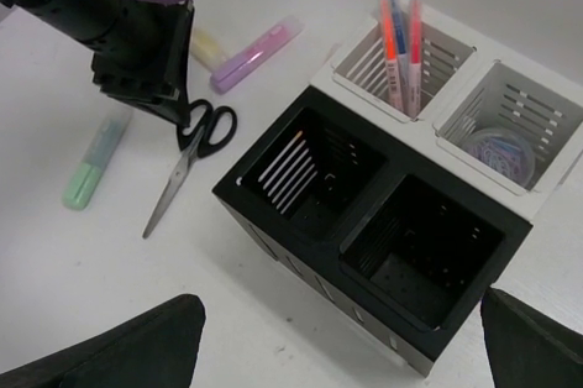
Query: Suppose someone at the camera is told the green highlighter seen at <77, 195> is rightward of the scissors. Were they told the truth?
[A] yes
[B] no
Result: [B] no
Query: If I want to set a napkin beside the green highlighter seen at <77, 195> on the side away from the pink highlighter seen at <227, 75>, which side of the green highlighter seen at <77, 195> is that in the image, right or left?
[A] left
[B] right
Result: [A] left
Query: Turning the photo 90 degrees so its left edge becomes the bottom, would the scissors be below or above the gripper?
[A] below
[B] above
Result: [A] below
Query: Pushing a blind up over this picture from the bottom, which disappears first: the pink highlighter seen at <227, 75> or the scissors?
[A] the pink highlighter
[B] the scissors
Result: [B] the scissors
